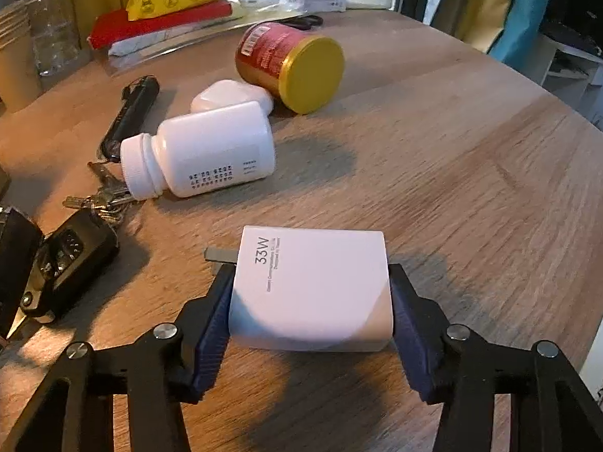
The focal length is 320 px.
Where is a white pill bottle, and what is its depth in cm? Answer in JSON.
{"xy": [196, 153], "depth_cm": 14.3}
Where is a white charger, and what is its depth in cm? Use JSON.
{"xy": [308, 288], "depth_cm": 10.6}
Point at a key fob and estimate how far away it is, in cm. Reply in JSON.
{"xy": [73, 255], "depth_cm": 11.7}
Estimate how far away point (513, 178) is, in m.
0.19
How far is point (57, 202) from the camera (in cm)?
15.7
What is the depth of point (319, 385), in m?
0.11
